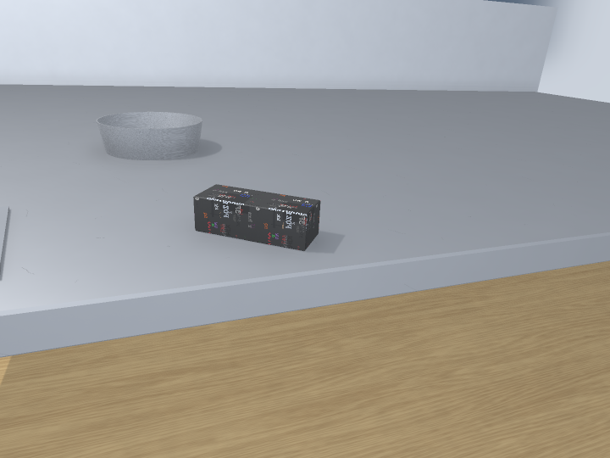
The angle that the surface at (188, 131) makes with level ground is 81 degrees.
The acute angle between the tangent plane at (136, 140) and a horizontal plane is 81 degrees.
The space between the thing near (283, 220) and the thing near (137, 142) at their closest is 20 centimetres.
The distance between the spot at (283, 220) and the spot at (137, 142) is 29 centimetres.
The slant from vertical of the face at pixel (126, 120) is 9 degrees.
